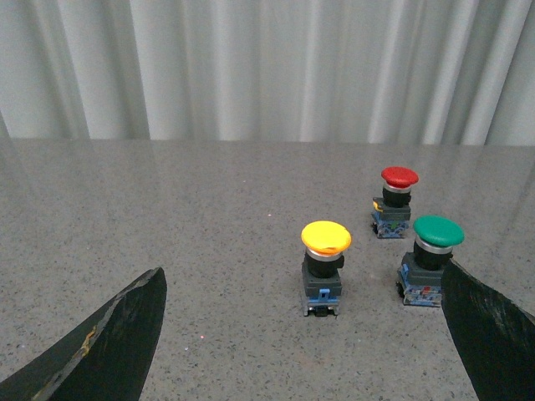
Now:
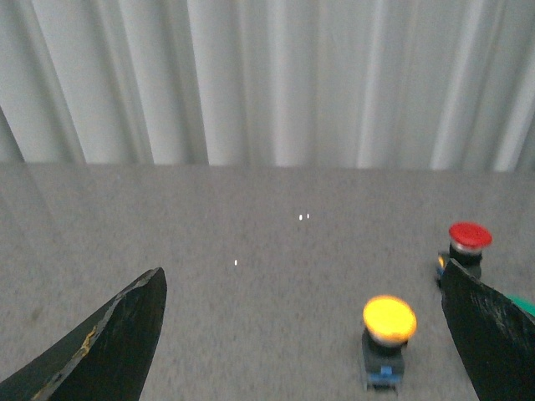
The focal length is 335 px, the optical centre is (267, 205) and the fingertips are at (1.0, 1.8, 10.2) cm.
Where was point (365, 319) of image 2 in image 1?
[303, 239]
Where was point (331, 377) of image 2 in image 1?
[273, 308]
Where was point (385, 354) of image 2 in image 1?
[323, 276]
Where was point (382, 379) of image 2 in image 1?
[321, 301]
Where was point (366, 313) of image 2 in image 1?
[304, 233]
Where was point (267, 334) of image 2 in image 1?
[209, 277]
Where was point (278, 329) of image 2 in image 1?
[220, 272]
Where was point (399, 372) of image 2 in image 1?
[337, 294]
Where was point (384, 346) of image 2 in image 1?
[322, 261]
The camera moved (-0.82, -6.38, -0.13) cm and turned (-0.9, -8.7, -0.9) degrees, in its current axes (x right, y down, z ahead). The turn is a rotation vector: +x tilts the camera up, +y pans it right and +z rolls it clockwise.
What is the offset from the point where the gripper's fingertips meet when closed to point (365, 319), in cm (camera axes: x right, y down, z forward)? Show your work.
Same point in image 1: (303, 239)
Lens distortion: small
Corrected for the turn = (303, 239) rotated by (0.9, 8.7, 0.9) degrees = (355, 236)
Shift in y = 236 - 319 = -83 px
Pixels from centre = 236 - 205 = 31 px
Depth = (focal length * move down - pixels from centre * move ahead) / shift = (335 * (-6.38) - 31 * (-0.13)) / (-83) = (-2137.3 - (-4.03)) / (-83) = -2133.27 / (-83) = 25.7 cm
Right of the camera = (x - centre x) * depth / focal length = (365 - 267) * 25.7 / 335 = 7.5 cm
Down from the camera = (y - centre y) * depth / focal length = (319 - 205) * 25.7 / 335 = 8.7 cm
Offset = (right, down, depth) - fingertips = (7.5, 8.7, 25.7) - (1.0, 1.8, 10.2) = (6.5, 6.9, 15.5) cm
If I closed now, would that point be between the fingertips? no
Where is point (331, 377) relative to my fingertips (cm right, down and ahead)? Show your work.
Same point in image 1: (273, 308)
Lens distortion: small
Corrected for the turn = (273, 308) rotated by (0.9, 8.7, 0.9) degrees = (323, 304)
Shift in y = 304 - 377 = -73 px
Pixels from centre = 304 - 205 = 99 px
Depth = (focal length * move down - pixels from centre * move ahead) / shift = (335 * (-6.38) - 99 * (-0.13)) / (-73) = (-2137.3 - (-12.87)) / (-73) = -2124.43 / (-73) = 29.1 cm
Right of the camera = (x - centre x) * depth / focal length = (331 - 267) * 29.1 / 335 = 5.6 cm
Down from the camera = (y - centre y) * depth / focal length = (377 - 205) * 29.1 / 335 = 14.9 cm
Offset = (right, down, depth) - fingertips = (5.6, 14.9, 29.1) - (1.0, 1.8, 10.2) = (4.6, 13.1, 18.9) cm
If I closed now, would that point be between the fingertips? no
